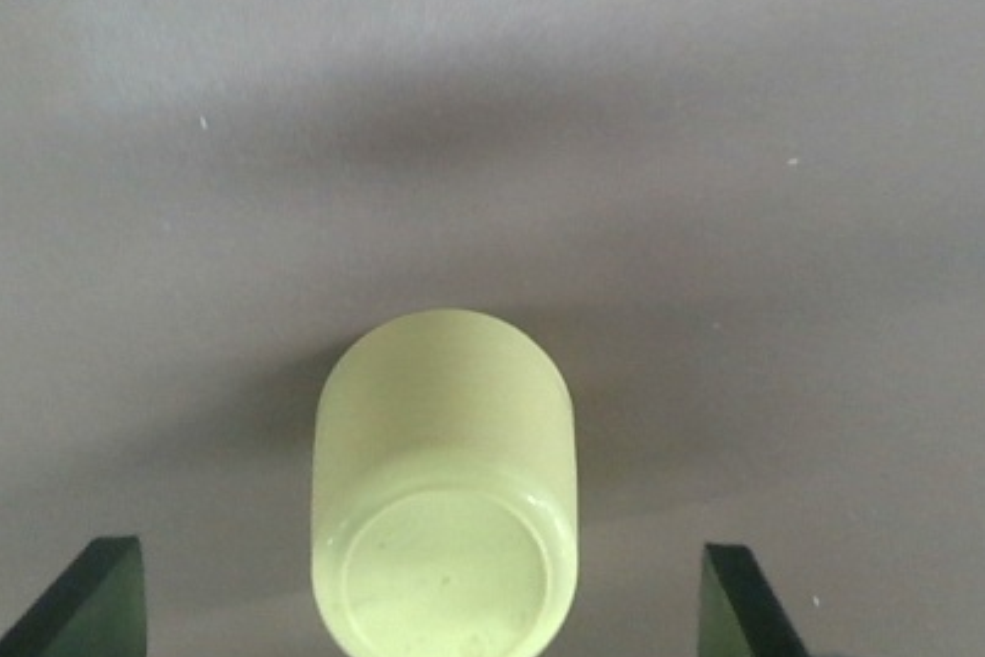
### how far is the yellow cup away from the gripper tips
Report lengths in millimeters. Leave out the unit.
34

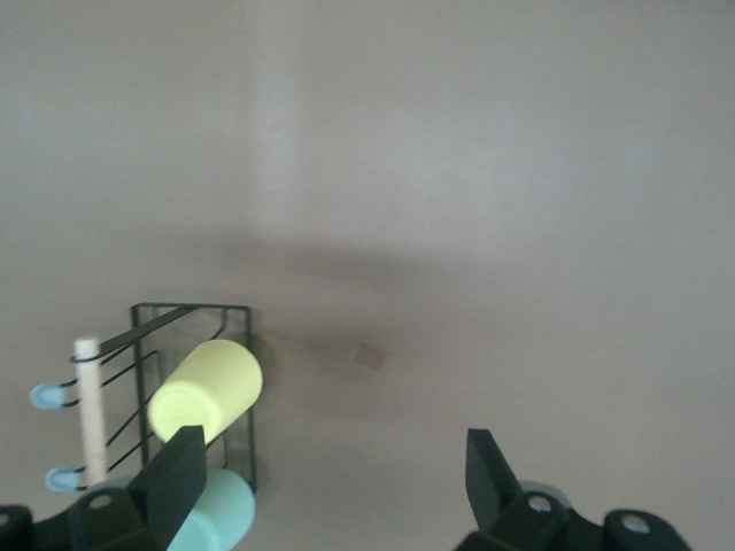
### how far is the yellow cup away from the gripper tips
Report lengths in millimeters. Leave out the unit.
232

